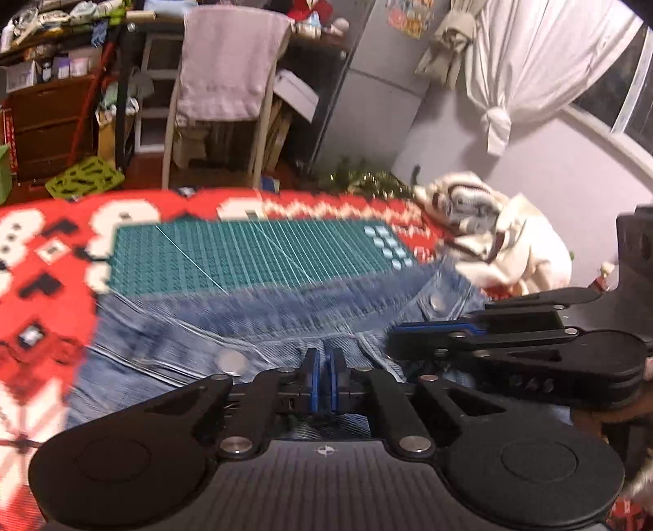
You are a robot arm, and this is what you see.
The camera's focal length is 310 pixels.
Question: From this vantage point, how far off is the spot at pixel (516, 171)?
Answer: 110.5 centimeters

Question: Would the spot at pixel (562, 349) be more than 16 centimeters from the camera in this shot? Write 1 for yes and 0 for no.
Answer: 0

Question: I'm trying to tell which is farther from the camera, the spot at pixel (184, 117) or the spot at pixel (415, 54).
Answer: the spot at pixel (415, 54)

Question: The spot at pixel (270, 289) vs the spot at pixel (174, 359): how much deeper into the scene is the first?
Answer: 7.3 centimeters

